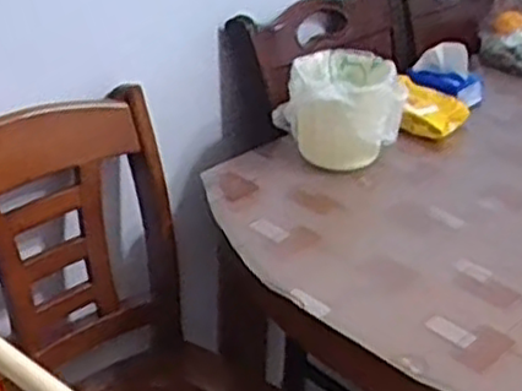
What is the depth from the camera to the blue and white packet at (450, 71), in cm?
154.1
